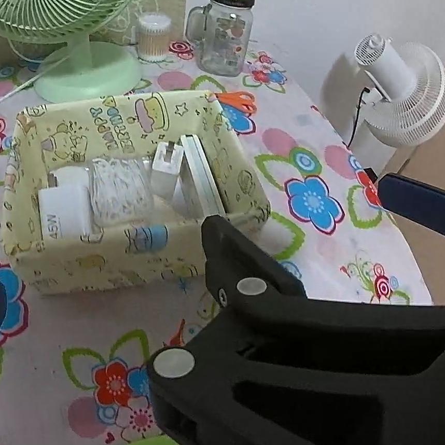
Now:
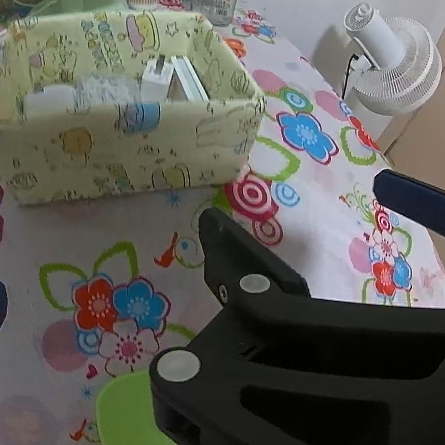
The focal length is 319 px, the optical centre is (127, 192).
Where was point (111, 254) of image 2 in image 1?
[125, 340]
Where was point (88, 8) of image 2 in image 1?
[98, 66]
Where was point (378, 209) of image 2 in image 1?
[379, 275]
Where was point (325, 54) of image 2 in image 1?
[336, 84]
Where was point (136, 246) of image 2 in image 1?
[147, 333]
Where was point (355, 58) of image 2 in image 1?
[366, 91]
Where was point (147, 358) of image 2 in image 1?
[156, 427]
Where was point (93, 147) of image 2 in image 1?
[106, 263]
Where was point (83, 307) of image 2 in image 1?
[102, 386]
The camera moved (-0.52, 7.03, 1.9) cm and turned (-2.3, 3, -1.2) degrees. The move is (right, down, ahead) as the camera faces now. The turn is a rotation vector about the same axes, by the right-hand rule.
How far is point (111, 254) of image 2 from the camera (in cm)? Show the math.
Same point in image 1: (125, 340)
Lens distortion: too large to triangulate
Depth by eye ≈ 24.0 cm
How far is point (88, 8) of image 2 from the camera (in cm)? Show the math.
Same point in image 1: (98, 66)
Lens distortion: too large to triangulate
Depth by eye ≈ 43.9 cm
